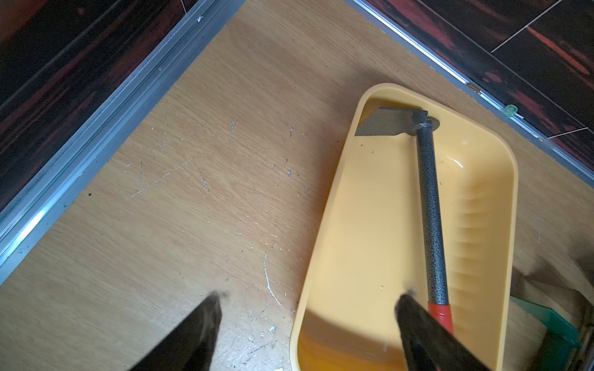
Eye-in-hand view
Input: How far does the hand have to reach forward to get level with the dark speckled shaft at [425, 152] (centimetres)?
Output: 22.2 centimetres.
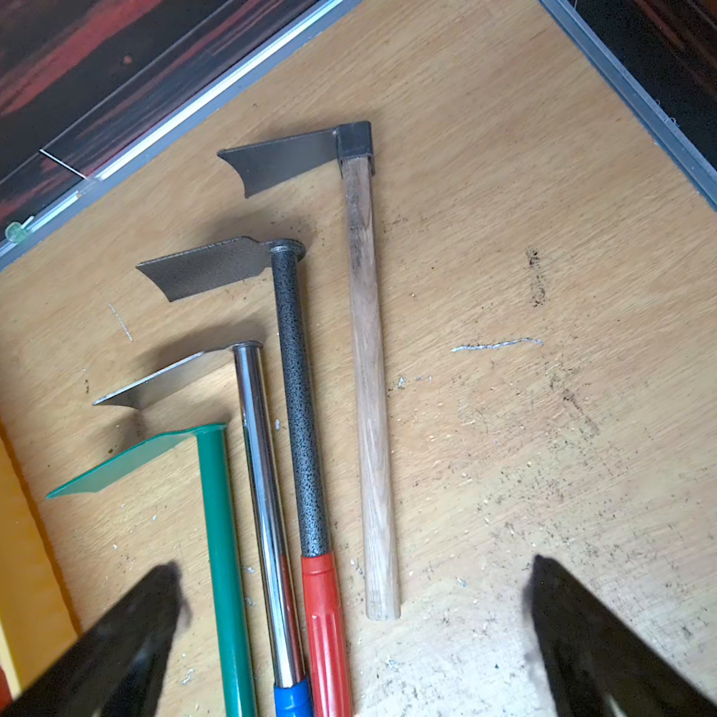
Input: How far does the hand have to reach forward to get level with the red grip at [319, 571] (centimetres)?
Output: 13.3 centimetres.
